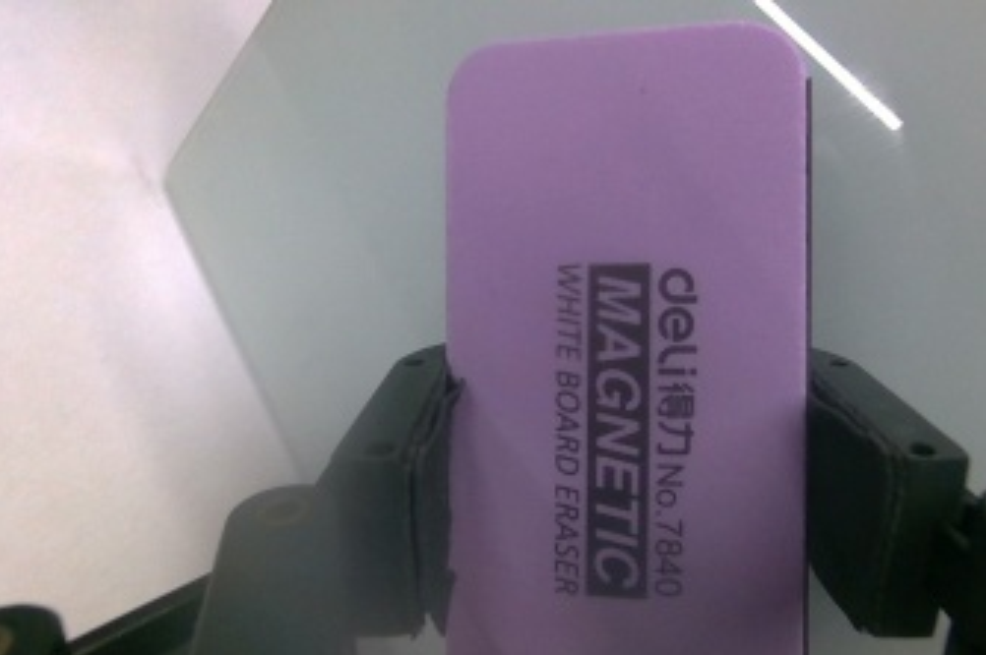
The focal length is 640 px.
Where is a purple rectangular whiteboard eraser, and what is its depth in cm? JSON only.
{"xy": [627, 137], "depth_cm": 8.5}
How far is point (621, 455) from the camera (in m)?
0.085
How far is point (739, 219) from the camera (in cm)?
8.3
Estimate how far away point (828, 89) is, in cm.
11.0
